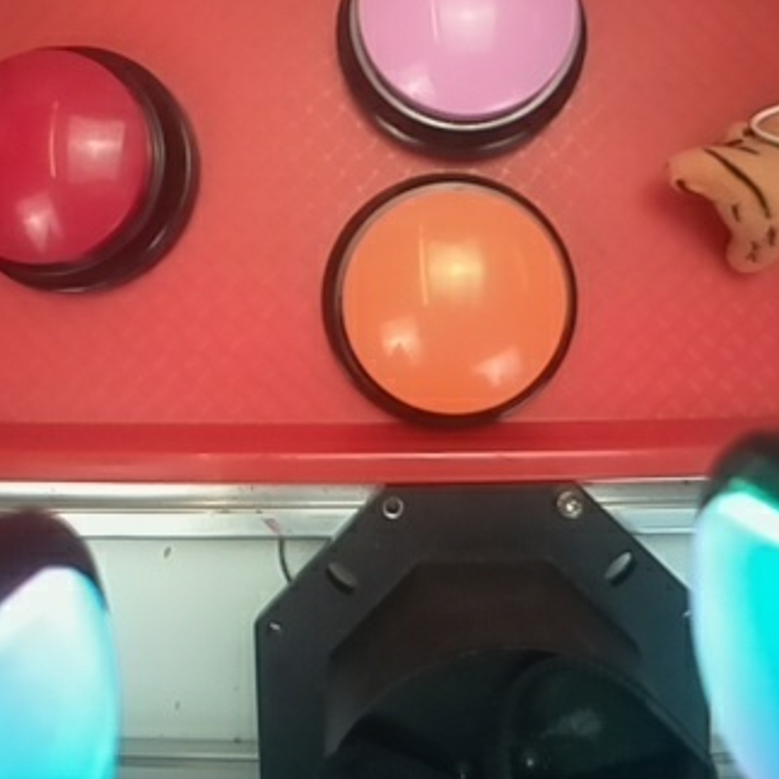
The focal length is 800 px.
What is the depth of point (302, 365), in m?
0.282
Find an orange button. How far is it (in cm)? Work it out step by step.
Position in the image: (449, 297)
Edge pixels: (324, 301), (575, 301)
Span in pixels = 575 - 324 = 251 px
Real span ~ 8.0 cm
Distance = focal length * real span / span in pixels = 800 * 8.0 / 251 = 25.5 cm
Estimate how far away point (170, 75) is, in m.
0.284
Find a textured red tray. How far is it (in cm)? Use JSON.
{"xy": [116, 387], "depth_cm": 28.0}
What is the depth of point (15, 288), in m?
0.280
